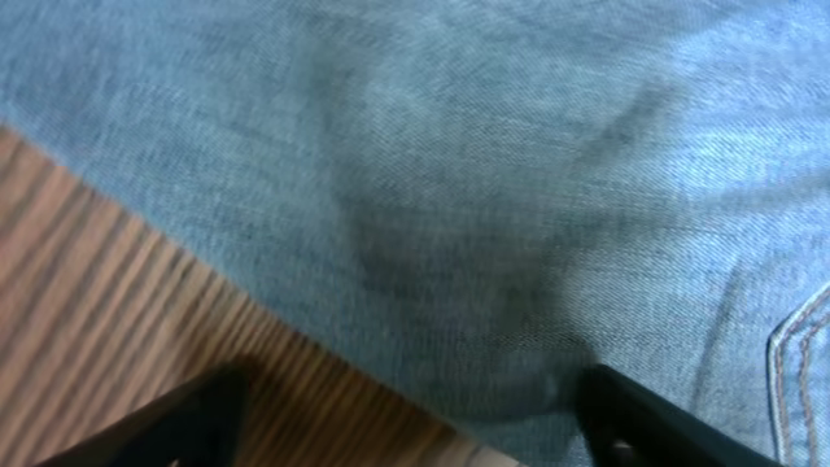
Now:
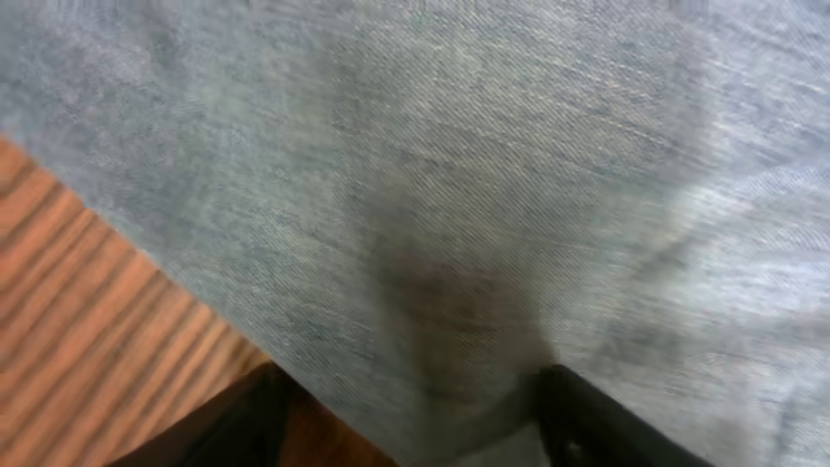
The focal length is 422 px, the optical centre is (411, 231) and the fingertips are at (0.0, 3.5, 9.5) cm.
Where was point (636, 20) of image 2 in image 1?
out of view
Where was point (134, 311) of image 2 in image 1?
[60, 227]
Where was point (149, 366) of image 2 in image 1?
[85, 281]
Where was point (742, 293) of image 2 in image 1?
[689, 168]
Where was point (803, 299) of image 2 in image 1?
[749, 167]
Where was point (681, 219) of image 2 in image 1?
[623, 89]
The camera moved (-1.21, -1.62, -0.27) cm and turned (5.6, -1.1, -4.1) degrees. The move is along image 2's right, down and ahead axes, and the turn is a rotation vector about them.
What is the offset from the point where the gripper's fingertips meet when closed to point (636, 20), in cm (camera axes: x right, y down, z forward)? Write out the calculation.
Match in image 1: out of view, so can't triangulate
Depth ≈ 10.0 cm
Right of the camera = (x - centre x) * depth / focal length = (636 - 411) * 10.0 / 422 = 5.3 cm
Down from the camera = (y - centre y) * depth / focal length = (20 - 231) * 10.0 / 422 = -5.0 cm
From the fingertips = (right, down, depth) - fingertips = (5.3, -5.0, 10.0) - (0.0, 3.5, 9.5) = (5.3, -8.5, 0.5) cm
Between the fingers? no
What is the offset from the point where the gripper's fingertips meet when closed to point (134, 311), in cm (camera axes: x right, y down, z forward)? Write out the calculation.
Match in image 1: (60, 227)
Lens distortion: small
Without the rotation = (60, 227) rotated by (-5.6, 1.1, 4.1) degrees = (73, 244)
Shift in y = 244 - 311 = -67 px
Pixels from centre = 244 - 231 = 13 px
Depth = (focal length * move down - pixels from centre * move ahead) / shift = (422 * (-1.62) - 13 * (-0.27)) / (-67) = (-683.64 - (-3.51)) / (-67) = -680.13 / (-67) = 10.2 cm
Right of the camera = (x - centre x) * depth / focal length = (134 - 411) * 10.2 / 422 = -6.7 cm
Down from the camera = (y - centre y) * depth / focal length = (311 - 231) * 10.2 / 422 = 1.9 cm
From the fingertips = (right, down, depth) - fingertips = (-6.7, 1.9, 10.2) - (0.0, 3.5, 9.5) = (-6.7, -1.6, 0.7) cm
Between the fingers? no
